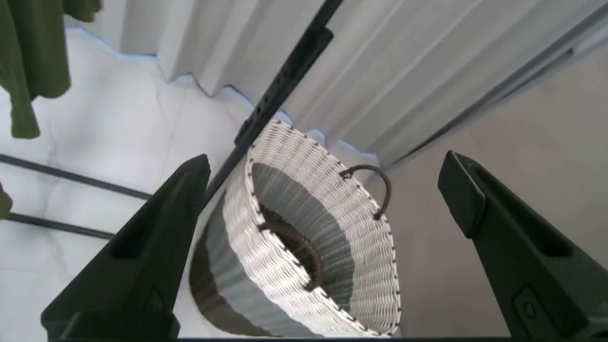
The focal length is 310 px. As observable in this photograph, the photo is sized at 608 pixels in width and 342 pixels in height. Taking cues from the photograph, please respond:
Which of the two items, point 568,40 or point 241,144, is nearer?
point 241,144

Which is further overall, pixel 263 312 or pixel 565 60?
pixel 565 60

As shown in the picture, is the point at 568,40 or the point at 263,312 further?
the point at 568,40

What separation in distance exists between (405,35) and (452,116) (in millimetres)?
491

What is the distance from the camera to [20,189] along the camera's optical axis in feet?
2.438

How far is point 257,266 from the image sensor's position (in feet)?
1.931

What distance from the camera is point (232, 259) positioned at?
25.12 inches

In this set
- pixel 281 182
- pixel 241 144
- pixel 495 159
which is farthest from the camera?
pixel 495 159

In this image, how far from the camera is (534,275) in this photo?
102mm

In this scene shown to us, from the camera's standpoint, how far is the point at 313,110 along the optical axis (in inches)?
53.59

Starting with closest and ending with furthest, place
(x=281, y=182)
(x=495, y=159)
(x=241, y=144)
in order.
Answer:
(x=241, y=144), (x=281, y=182), (x=495, y=159)

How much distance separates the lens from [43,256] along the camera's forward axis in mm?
706

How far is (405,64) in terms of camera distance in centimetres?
118.8

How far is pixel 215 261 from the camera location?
69.8 cm

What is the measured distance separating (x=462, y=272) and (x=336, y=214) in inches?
21.40

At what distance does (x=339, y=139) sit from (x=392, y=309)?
969mm

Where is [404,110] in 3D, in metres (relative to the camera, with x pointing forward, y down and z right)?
(1.413, -0.274, 0.468)

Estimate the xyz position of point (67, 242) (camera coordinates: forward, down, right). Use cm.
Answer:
(74.4, 17.6, -56.8)

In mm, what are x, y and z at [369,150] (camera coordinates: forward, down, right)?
(1659, -107, 360)

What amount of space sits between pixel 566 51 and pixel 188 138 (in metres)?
1.378

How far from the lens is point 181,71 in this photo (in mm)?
1150

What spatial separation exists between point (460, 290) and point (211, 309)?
2.649 feet

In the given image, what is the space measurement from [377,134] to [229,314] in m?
1.105
